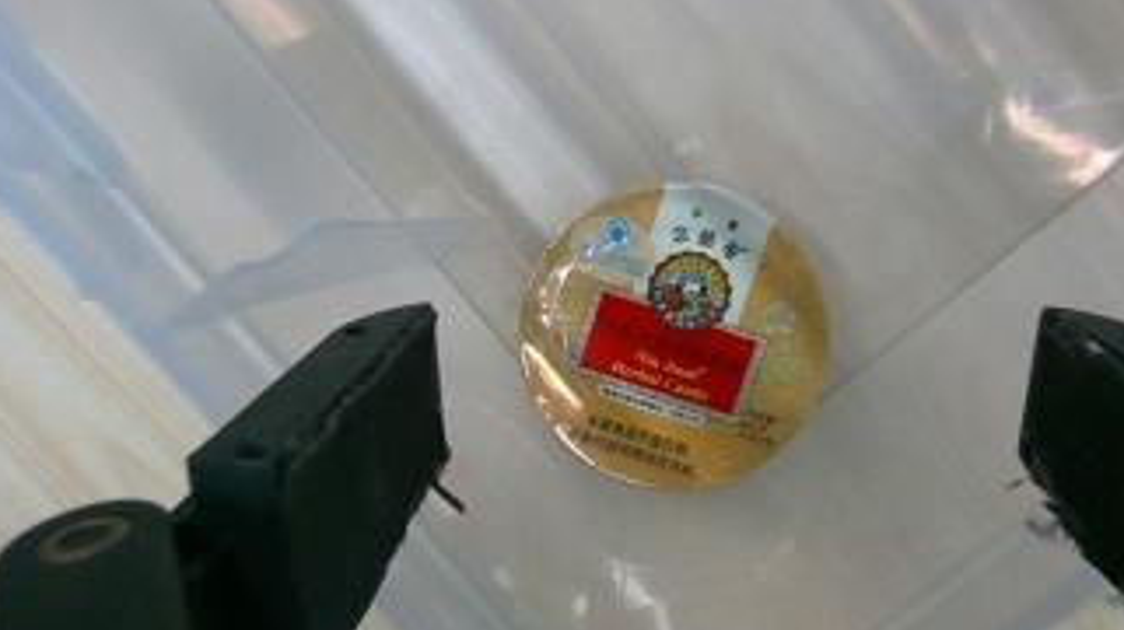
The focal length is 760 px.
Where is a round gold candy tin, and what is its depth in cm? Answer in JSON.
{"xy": [670, 313], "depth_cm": 16.8}
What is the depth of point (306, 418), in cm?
6.9
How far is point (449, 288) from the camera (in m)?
0.194
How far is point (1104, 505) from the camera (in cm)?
8.1
